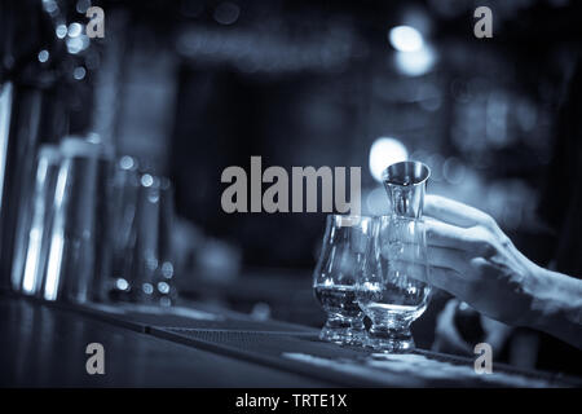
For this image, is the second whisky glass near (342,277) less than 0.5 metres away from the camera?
no

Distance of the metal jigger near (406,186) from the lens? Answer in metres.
The depth at the metal jigger near (406,186) is 0.946 metres.

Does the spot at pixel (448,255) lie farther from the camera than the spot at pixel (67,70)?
no

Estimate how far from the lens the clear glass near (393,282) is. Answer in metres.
The distance from the camera to the clear glass near (393,282) is 0.905 metres.

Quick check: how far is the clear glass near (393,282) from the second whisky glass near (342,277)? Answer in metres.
Going straight from the clear glass near (393,282) to the second whisky glass near (342,277) covers 0.077 metres.

